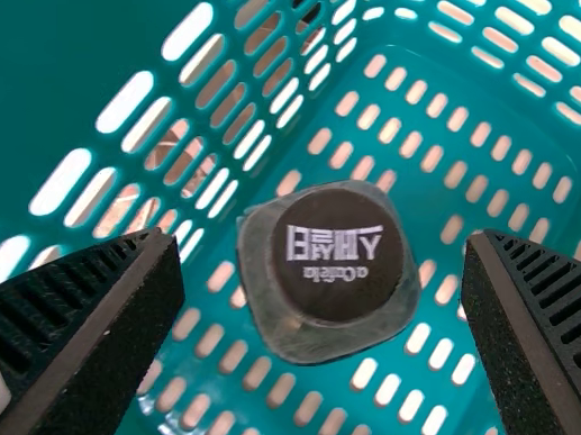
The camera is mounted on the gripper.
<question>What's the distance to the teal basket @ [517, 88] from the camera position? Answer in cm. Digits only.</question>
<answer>30.9</answer>
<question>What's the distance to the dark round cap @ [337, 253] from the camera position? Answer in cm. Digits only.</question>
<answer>12.2</answer>
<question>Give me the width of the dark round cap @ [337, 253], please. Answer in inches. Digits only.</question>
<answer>1.4</answer>
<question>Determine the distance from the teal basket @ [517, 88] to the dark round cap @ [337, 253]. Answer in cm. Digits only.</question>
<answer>24.2</answer>
